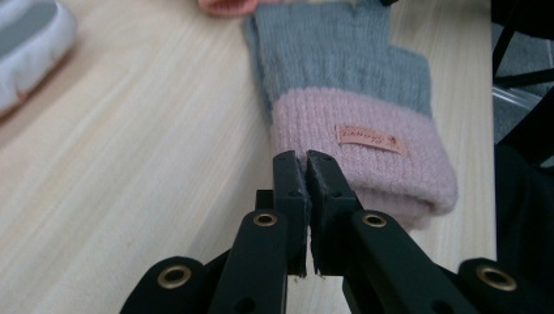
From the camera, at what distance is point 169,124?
0.518ft

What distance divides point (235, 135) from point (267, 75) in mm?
42

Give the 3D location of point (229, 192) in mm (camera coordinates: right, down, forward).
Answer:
(-24, 18, 145)

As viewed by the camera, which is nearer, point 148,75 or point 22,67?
point 22,67

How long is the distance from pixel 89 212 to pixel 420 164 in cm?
14.4

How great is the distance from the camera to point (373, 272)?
5.8 centimetres

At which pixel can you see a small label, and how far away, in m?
(370,139), 0.111 m

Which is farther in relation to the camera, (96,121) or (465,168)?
(465,168)

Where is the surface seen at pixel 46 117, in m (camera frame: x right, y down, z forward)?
(-0.122, -0.021, 0.149)

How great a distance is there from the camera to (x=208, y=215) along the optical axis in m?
0.138

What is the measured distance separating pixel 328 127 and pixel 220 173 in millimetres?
64

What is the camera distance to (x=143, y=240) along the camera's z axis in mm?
128

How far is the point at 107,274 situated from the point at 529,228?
0.322 m

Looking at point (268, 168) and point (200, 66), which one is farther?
point (200, 66)

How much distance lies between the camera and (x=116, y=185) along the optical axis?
0.138 m

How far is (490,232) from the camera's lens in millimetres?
158

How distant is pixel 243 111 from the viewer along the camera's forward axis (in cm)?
17.0

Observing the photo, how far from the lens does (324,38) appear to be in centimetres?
18.4
